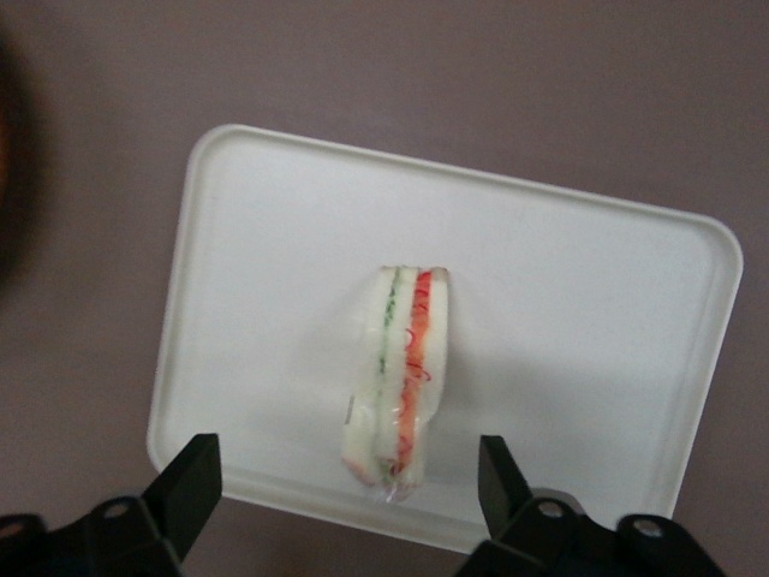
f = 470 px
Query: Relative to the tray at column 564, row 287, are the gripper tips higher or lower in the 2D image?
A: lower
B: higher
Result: A: lower
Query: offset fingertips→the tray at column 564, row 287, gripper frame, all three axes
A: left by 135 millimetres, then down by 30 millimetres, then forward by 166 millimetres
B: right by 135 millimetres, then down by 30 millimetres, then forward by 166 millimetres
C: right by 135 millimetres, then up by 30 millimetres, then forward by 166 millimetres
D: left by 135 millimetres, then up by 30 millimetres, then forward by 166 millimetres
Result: C: right by 135 millimetres, then up by 30 millimetres, then forward by 166 millimetres
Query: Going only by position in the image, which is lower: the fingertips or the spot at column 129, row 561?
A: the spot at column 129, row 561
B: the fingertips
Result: A: the spot at column 129, row 561
